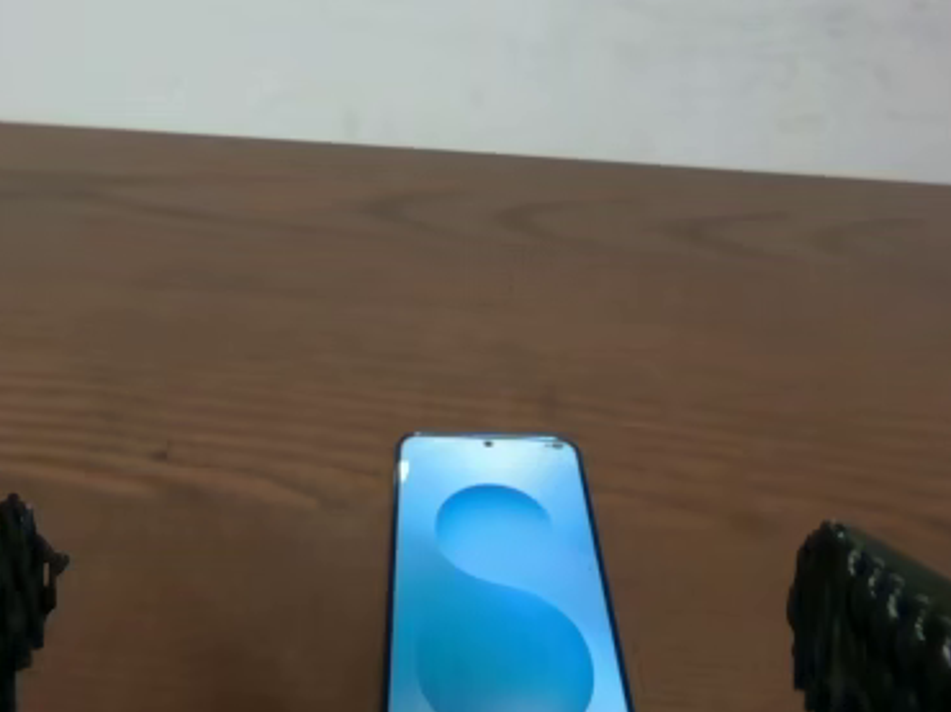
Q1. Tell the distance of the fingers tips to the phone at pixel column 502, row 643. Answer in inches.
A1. About 7.5 in.

